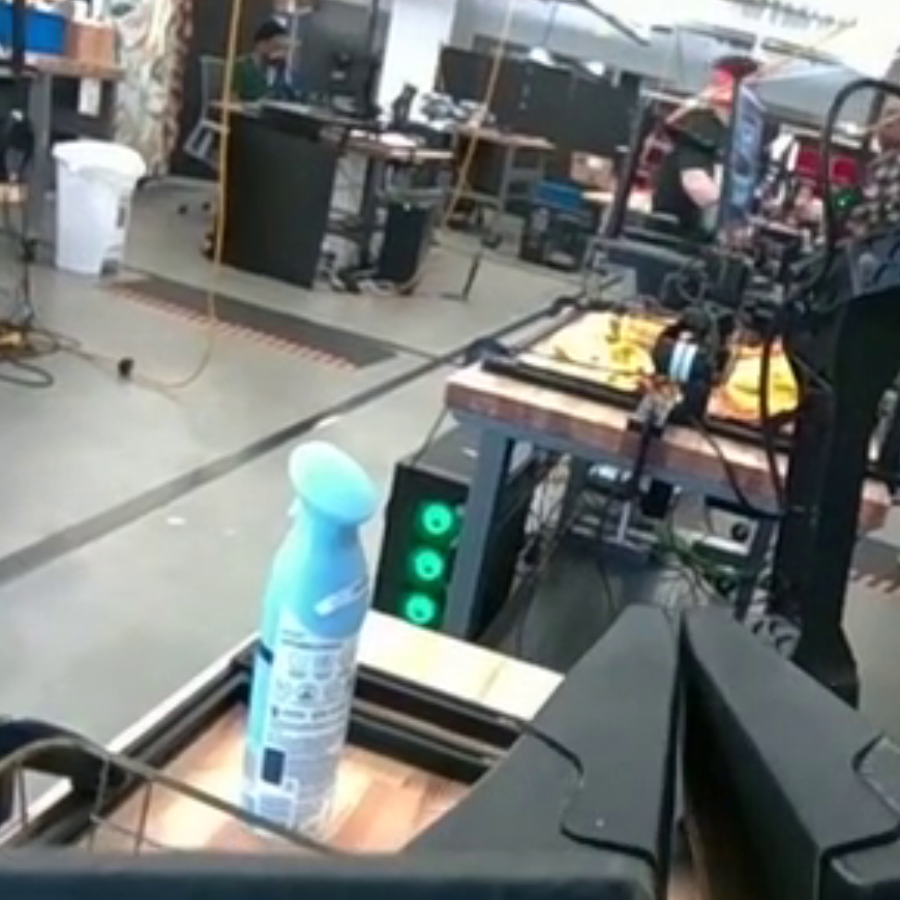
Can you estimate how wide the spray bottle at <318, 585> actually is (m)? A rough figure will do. 0.05 metres
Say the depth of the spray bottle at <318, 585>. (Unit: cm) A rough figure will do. 57 centimetres
